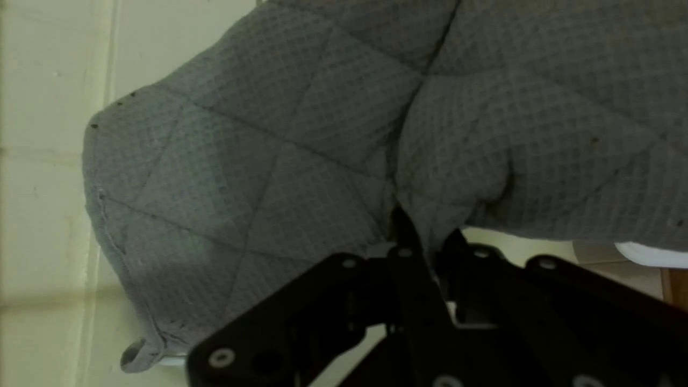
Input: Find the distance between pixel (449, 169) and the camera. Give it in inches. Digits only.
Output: 5.0
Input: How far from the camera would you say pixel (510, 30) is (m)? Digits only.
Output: 0.126
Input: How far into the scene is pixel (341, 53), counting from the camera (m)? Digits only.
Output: 0.150
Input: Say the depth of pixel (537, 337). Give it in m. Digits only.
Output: 0.083
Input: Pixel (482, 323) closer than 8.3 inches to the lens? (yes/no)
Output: Yes.
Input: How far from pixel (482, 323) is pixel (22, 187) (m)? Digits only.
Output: 0.252
